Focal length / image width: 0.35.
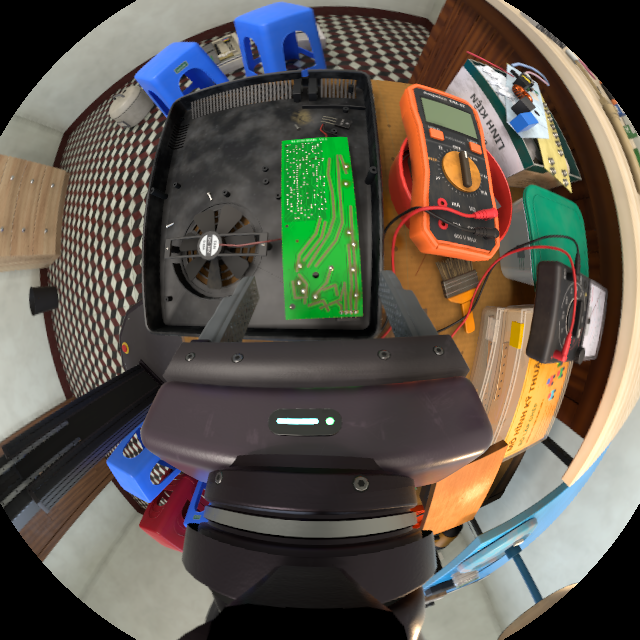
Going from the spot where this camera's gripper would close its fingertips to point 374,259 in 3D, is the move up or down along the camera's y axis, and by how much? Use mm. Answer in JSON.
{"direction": "up", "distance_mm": 43}

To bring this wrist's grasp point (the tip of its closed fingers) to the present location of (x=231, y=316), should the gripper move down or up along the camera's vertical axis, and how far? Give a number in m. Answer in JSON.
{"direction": "down", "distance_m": 0.025}

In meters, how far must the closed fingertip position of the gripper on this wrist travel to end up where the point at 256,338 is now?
0.112

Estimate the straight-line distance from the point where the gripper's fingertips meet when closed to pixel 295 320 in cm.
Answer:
11.5

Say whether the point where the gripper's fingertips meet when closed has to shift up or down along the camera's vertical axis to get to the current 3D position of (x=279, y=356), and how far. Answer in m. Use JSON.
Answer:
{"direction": "down", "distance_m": 0.039}

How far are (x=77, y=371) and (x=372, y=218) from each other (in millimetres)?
2299

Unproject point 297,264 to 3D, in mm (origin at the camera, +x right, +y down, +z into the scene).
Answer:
(-24, -58, 228)

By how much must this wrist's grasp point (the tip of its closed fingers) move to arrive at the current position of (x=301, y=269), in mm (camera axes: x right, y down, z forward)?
(-18, -26, 67)

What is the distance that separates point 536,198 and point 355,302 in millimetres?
275

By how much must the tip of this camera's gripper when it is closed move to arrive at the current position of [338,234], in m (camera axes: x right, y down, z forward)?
(0.021, -0.064, 0.062)

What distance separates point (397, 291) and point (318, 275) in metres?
0.121

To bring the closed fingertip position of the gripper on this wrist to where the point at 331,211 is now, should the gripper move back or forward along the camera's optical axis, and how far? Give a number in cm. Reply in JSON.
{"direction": "forward", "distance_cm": 6.0}

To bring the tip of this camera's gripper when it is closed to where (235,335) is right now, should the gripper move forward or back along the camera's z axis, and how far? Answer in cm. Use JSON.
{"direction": "back", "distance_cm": 4.3}

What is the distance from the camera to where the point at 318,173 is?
217 mm

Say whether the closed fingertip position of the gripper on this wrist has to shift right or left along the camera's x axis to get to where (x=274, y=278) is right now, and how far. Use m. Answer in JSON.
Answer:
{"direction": "left", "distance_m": 0.053}

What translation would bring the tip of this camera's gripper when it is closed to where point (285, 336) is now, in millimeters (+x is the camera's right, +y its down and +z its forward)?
(-35, 44, 76)

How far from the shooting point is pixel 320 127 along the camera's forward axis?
217 millimetres

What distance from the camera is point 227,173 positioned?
0.235m

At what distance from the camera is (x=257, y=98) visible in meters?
0.208

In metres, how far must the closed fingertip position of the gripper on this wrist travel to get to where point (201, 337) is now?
0.091
